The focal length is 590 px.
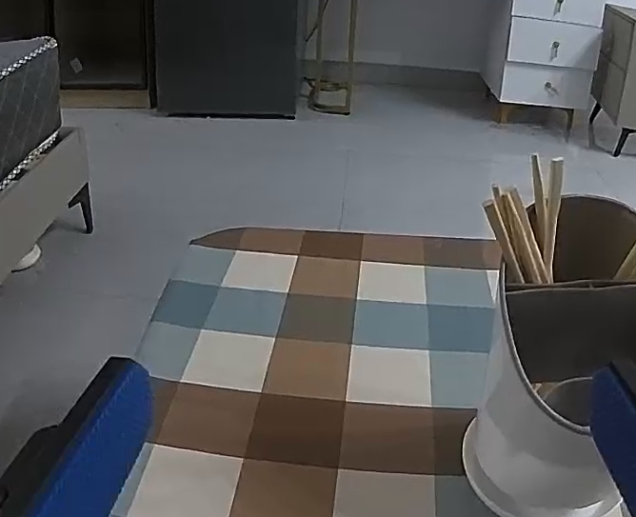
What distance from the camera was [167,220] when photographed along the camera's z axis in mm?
1338

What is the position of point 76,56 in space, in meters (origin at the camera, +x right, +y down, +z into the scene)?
(-0.888, -0.710, 1.915)

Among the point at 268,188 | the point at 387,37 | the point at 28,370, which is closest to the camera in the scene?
the point at 28,370

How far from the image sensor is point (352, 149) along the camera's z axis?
67.91 inches

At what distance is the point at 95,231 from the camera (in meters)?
1.281

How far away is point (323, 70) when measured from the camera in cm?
222.9

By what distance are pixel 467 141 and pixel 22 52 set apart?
1361 millimetres

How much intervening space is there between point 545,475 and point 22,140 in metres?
1.004

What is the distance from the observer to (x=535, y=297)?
0.293 m

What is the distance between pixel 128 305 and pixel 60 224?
0.386 metres

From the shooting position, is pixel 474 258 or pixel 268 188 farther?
pixel 268 188

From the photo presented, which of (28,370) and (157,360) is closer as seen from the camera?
(157,360)

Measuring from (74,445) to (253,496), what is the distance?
289mm

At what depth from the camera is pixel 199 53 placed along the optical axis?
70.57 inches

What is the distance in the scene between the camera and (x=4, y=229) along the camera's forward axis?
0.895 m

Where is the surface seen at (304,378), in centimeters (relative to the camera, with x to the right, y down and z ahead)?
(-1.1, 9.1, 44.1)

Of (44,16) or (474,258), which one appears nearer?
(474,258)

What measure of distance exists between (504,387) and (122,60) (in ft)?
6.466

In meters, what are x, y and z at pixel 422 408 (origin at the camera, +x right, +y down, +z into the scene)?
(0.074, 0.110, 0.414)

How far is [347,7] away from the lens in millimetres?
2124

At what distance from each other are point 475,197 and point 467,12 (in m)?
1.107

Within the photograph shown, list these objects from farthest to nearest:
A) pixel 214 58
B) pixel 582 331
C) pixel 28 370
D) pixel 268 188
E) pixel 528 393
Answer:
pixel 214 58 → pixel 268 188 → pixel 28 370 → pixel 582 331 → pixel 528 393

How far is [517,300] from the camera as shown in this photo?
0.293m
